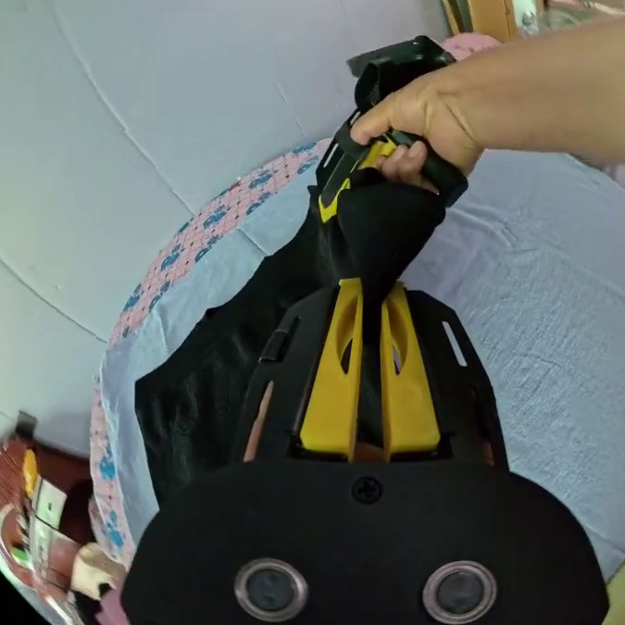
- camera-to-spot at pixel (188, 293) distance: 75.3 cm
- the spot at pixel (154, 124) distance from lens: 67.1 cm
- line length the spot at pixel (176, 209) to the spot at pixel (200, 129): 31.0 cm
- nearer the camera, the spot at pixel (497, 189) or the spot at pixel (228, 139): the spot at pixel (497, 189)
